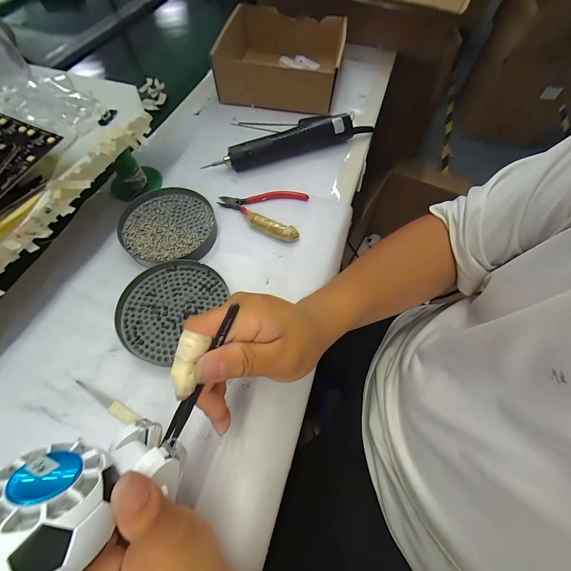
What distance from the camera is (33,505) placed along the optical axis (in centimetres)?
11.8

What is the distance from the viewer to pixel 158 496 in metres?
0.151

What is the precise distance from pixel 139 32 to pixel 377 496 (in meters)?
1.615

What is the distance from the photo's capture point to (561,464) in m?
0.173

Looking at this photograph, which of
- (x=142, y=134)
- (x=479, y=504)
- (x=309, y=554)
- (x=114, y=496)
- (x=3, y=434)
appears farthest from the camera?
(x=309, y=554)

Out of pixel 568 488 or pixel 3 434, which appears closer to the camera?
pixel 568 488

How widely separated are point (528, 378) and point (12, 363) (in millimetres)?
458

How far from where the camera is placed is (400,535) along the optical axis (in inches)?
12.62

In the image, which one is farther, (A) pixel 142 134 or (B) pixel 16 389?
(A) pixel 142 134

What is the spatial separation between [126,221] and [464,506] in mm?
445

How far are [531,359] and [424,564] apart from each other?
267 mm

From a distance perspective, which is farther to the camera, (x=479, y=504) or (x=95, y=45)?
(x=95, y=45)

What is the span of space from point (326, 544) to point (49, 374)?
1.394ft

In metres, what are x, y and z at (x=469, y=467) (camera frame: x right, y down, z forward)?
(0.153, 0.151, 0.224)

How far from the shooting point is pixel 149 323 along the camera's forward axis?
0.917ft

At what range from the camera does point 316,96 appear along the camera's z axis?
1.668 ft

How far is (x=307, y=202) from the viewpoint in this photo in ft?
1.244

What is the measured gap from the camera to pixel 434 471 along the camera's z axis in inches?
9.83

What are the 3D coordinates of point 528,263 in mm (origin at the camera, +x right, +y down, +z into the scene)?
(192, -17, 213)

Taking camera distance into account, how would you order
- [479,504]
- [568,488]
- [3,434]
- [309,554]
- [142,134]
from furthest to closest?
[309,554] > [142,134] > [3,434] > [479,504] > [568,488]

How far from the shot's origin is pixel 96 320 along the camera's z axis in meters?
0.289

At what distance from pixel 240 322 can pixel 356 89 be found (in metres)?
0.679

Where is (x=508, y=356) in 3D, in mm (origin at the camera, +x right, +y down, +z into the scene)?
(181, 58, 220)
